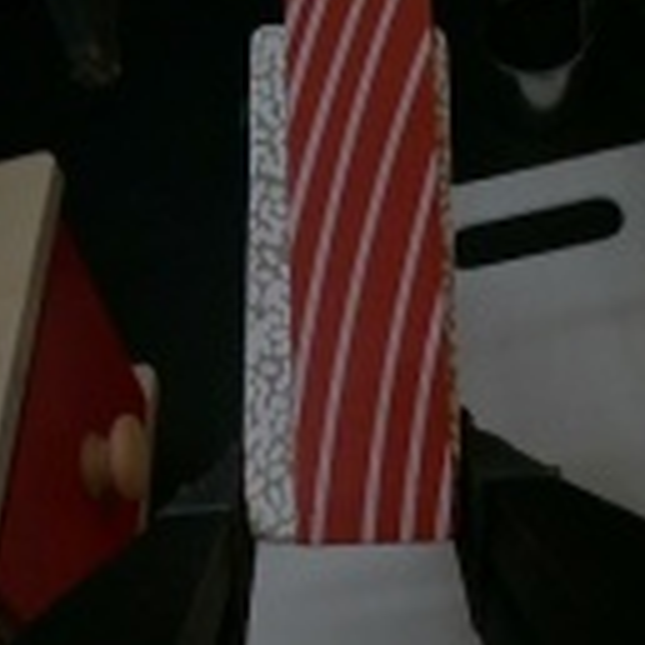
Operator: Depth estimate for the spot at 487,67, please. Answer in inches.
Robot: Roughly 13.6 in.
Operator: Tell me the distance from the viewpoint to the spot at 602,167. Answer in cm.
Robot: Roughly 33.4 cm.
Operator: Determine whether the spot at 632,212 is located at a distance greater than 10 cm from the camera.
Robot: Yes.
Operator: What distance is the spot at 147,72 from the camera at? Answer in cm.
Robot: Roughly 43.3 cm.
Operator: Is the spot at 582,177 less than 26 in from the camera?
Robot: Yes.
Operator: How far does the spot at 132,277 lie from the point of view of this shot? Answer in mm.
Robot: Roughly 358 mm.
